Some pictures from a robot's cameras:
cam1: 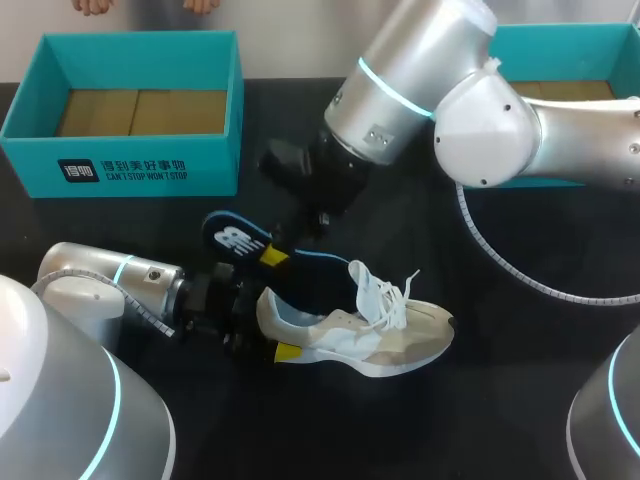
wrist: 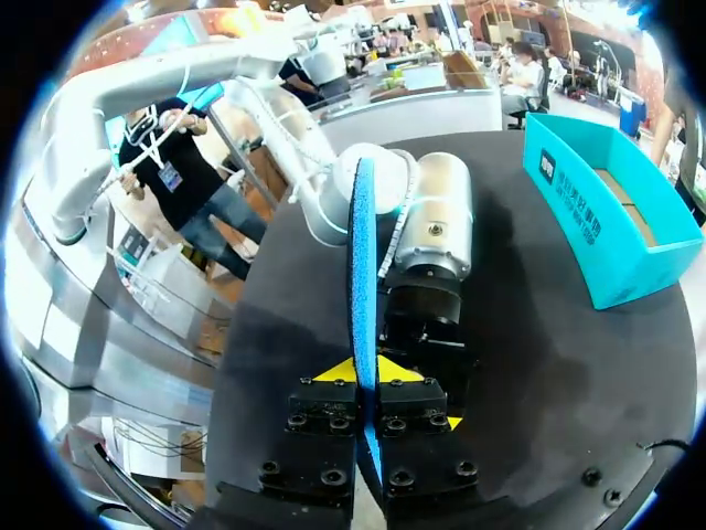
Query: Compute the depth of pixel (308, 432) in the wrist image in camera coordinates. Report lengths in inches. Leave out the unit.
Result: 2.5
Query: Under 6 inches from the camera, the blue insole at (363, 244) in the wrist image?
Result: yes
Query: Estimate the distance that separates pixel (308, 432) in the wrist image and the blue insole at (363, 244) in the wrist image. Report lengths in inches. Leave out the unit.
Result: 2.8
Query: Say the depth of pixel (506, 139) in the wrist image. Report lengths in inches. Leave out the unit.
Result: 19.6
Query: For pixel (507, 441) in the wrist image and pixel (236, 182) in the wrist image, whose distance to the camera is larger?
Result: pixel (236, 182) in the wrist image
